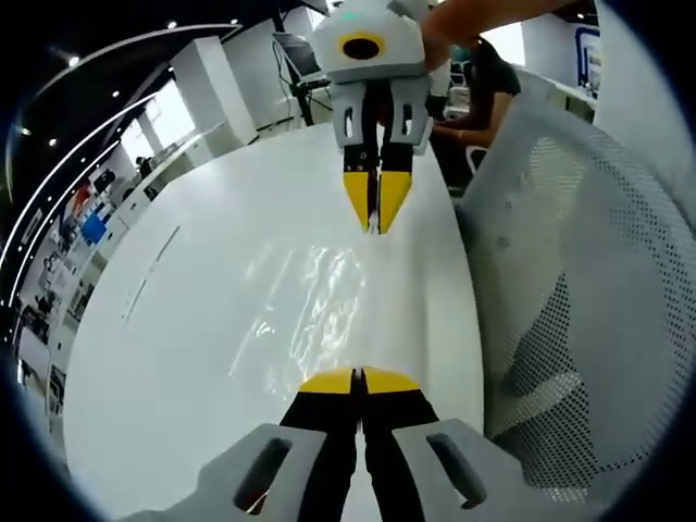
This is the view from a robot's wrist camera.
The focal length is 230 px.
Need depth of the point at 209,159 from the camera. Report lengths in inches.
Looks like 106.0 in.

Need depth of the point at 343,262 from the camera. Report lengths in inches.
Looks like 9.9 in.

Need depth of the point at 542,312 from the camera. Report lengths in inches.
Looks like 4.9 in.

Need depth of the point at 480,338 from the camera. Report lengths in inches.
Looks like 6.5 in.

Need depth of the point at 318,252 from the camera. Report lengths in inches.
Looks like 10.6 in.

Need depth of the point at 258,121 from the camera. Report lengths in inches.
Looks like 146.3 in.

